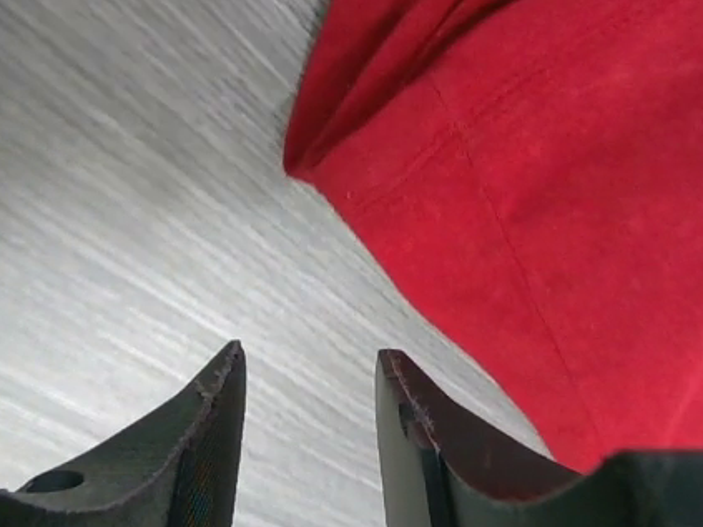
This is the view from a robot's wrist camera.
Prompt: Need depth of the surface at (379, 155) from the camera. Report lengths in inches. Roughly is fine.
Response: 7 in.

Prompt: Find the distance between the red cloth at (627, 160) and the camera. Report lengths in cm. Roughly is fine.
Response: 20 cm.

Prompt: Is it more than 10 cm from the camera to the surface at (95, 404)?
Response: Yes.

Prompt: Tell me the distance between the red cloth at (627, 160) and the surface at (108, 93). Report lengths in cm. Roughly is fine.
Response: 15 cm.

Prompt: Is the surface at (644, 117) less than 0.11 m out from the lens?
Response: No.

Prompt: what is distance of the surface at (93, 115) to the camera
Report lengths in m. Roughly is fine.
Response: 0.16 m.

